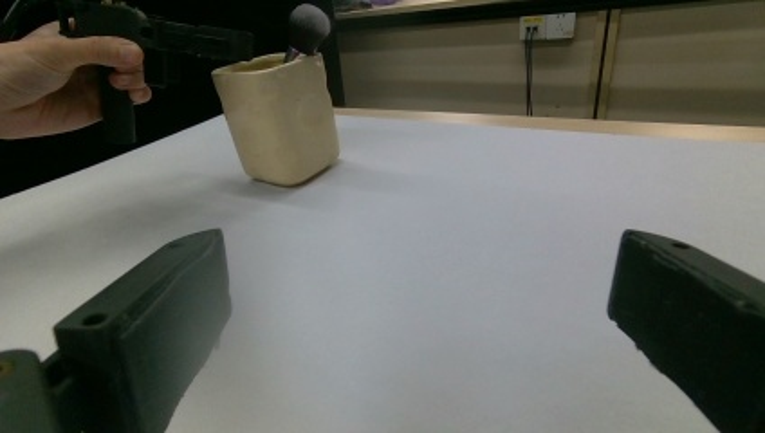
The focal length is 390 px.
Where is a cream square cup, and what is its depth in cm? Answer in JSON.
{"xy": [271, 94], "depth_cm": 32.5}
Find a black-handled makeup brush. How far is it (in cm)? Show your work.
Pixel: (309, 20)
Endpoints: (289, 32), (325, 37)
Size in the image = √((325 − 289)² + (37 − 32)²) = 36 px
Actual size ≈ 3.0 cm
Depth = focal length × actual size ÷ size in the image = 390 × 3.0 ÷ 36 = 32.5 cm
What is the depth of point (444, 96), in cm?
156.6
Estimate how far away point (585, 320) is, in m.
0.193
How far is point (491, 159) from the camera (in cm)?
36.7
